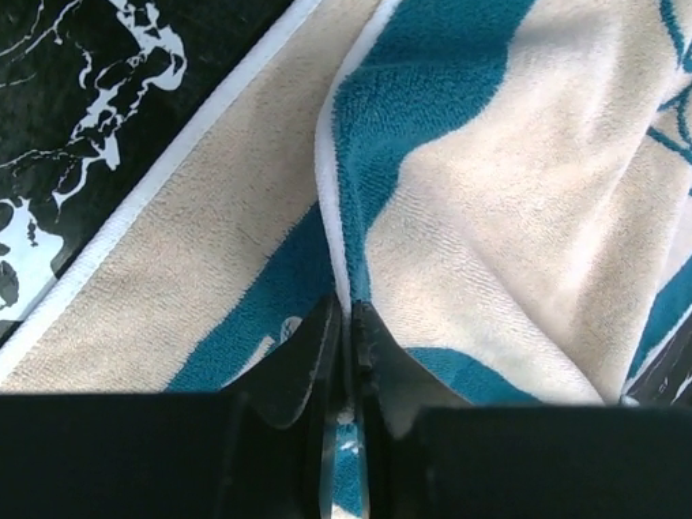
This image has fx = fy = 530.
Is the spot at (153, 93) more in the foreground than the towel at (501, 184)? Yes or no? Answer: Yes.
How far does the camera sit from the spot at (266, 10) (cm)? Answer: 16.1 cm.
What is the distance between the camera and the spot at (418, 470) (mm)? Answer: 33 mm.
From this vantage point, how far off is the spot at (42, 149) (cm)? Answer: 14.7 cm.
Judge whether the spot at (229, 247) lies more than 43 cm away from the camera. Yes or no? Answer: No.
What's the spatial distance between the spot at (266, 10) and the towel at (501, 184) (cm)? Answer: 12.0 cm.
